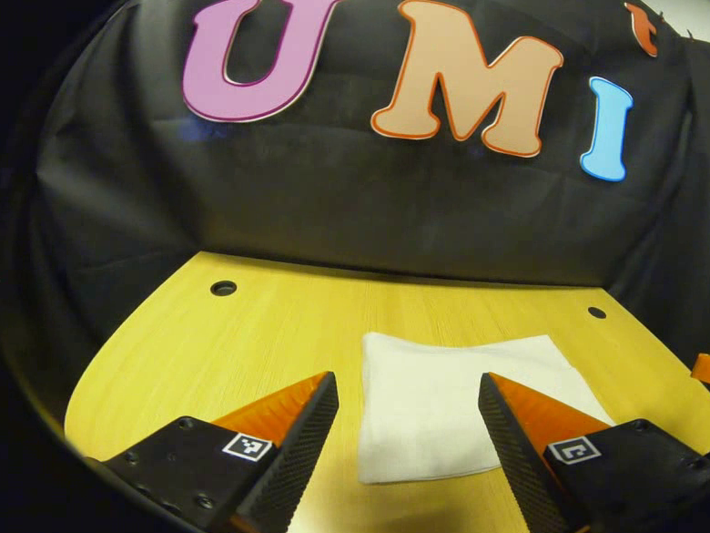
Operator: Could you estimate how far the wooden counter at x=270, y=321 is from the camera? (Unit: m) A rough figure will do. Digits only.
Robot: 0.47
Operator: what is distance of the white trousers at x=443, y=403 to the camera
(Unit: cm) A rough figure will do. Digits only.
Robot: 33
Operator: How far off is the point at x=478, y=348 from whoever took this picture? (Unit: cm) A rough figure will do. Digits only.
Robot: 43
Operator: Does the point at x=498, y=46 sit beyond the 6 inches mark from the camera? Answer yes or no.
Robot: Yes.
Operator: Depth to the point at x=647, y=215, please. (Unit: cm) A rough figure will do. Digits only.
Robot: 44
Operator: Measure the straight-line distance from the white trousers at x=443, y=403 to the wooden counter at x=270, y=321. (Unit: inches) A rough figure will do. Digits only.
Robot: 12
